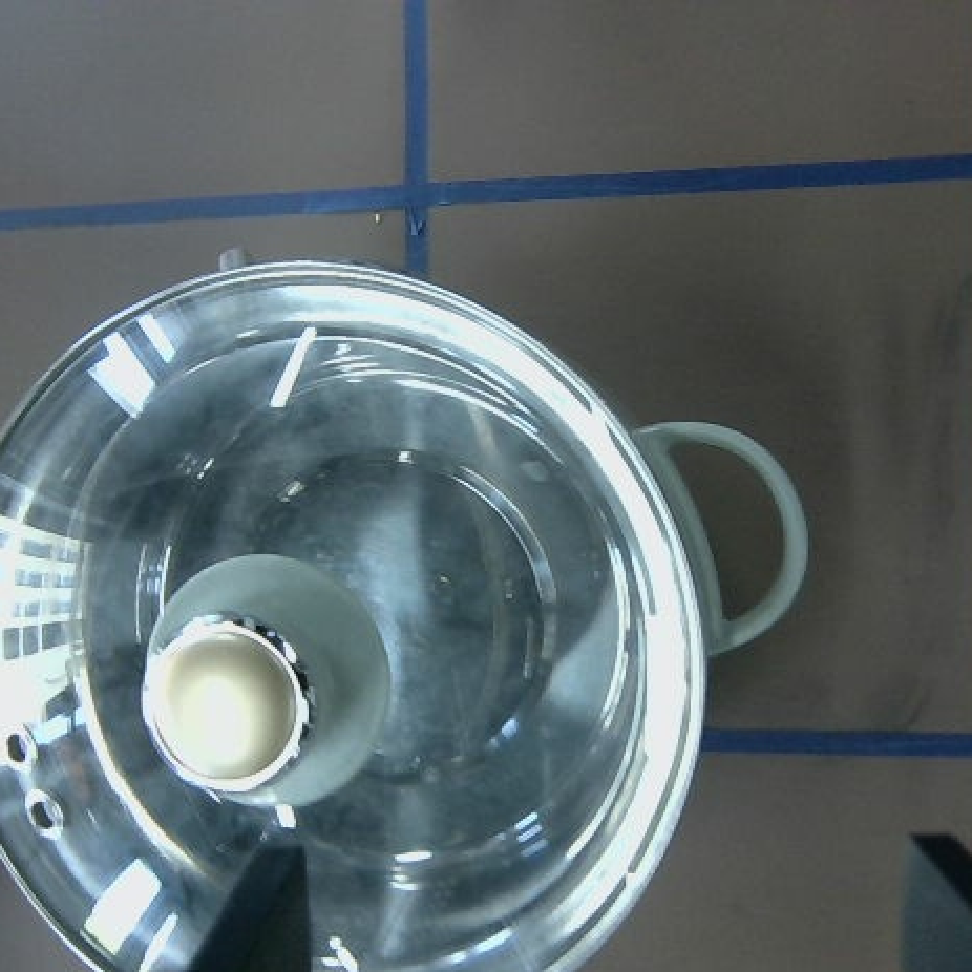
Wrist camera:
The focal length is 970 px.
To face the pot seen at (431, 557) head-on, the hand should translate 50 millimetres left and 15 millimetres up.
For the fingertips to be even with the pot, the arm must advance 237 millimetres.
